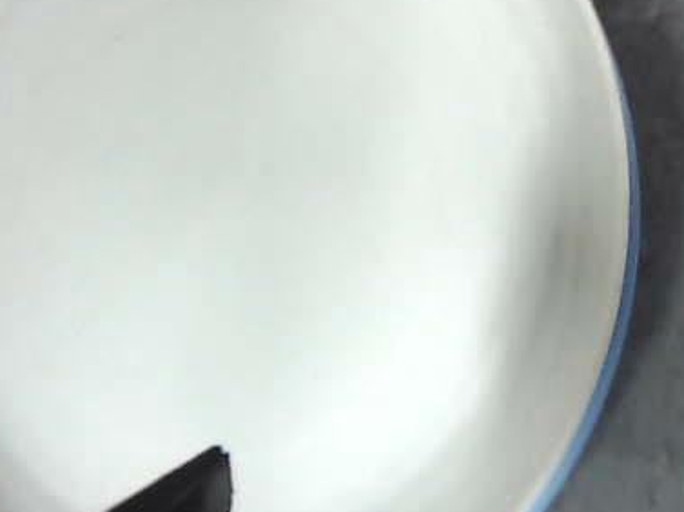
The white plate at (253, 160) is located 0.122 m from the end effector's fingertips.
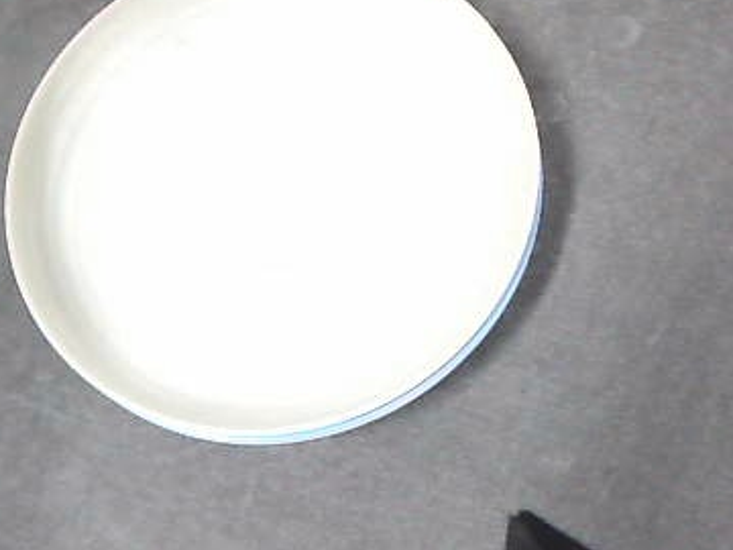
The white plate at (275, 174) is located 0.269 m from the end effector's fingertips.
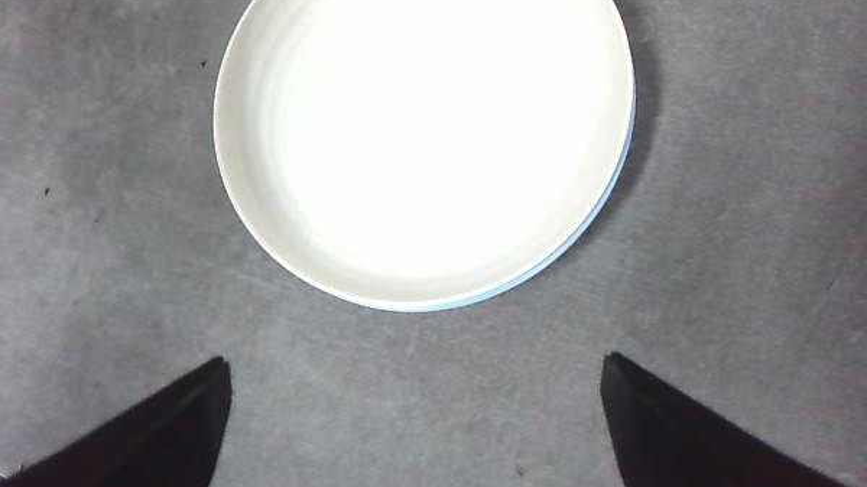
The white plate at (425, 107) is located 0.233 m from the end effector's fingertips.
